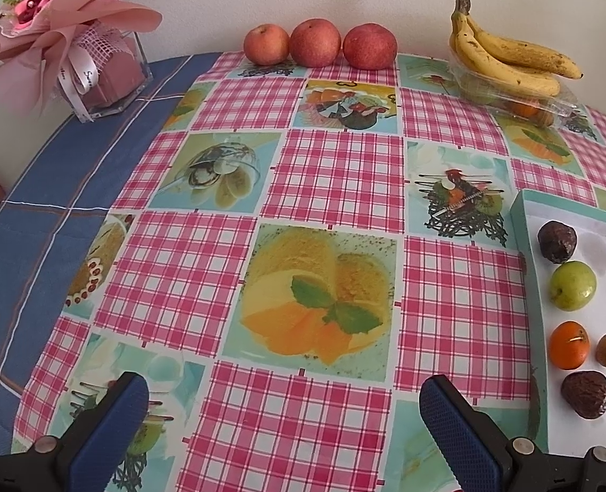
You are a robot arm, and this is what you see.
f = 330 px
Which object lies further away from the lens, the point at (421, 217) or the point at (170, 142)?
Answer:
The point at (170, 142), it's more distant.
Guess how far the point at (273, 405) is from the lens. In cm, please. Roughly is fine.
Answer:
I'd estimate 18 centimeters.
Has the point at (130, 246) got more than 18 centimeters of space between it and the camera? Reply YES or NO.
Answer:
YES
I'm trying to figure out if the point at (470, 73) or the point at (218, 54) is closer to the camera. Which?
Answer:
That would be the point at (470, 73).
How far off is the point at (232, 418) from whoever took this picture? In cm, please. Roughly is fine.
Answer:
Depth: 18 centimeters.
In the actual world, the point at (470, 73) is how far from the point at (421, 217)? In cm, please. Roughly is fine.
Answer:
Estimated: 21 centimeters.
